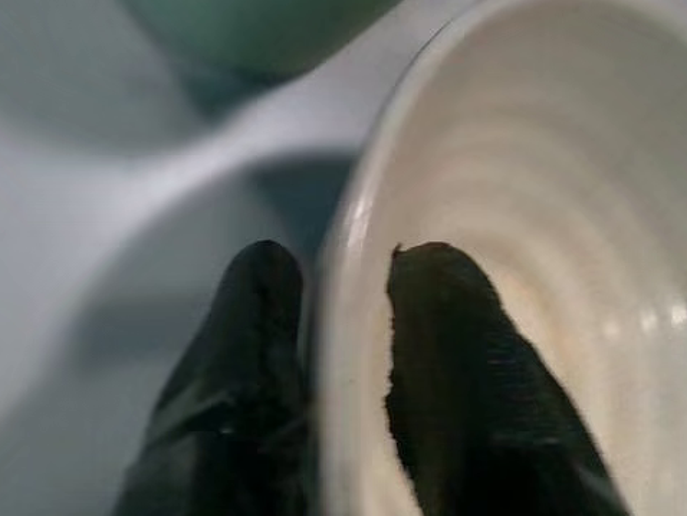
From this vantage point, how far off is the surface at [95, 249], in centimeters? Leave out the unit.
11.6

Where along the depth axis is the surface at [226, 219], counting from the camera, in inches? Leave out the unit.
5.2

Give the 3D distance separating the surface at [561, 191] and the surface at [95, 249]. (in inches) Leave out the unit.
4.6

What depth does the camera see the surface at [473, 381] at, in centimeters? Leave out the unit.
6.8

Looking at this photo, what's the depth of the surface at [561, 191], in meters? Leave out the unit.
0.157

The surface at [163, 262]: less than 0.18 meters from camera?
yes

